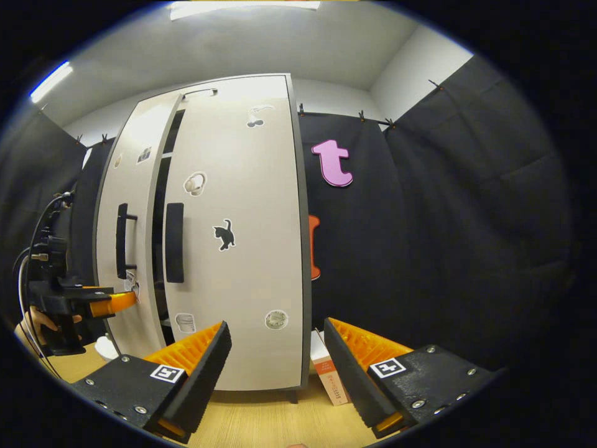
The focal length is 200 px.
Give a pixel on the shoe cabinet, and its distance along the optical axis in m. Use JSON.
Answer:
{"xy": [221, 248], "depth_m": 0.361}

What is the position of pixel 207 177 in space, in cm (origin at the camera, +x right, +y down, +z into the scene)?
(-19.3, -11.5, 38.5)

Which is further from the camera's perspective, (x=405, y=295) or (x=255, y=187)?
(x=405, y=295)

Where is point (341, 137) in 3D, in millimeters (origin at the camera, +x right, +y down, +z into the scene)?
(265, -564, 1041)

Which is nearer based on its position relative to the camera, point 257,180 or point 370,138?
point 257,180

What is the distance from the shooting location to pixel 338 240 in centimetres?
88.1

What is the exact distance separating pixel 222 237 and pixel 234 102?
433mm

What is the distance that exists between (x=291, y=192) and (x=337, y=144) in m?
0.788

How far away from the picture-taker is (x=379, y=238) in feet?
2.906

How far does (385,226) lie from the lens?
0.901 meters

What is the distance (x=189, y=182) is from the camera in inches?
14.86

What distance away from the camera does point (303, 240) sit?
1.275 feet

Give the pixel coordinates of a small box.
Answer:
(326, 376)

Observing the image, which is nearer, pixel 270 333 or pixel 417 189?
pixel 270 333

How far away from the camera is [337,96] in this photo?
163.2 centimetres

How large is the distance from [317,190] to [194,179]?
2.118 ft

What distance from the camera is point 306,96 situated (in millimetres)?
1591

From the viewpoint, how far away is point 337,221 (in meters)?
0.903

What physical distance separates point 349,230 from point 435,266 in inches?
18.29

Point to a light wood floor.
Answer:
[259,417]
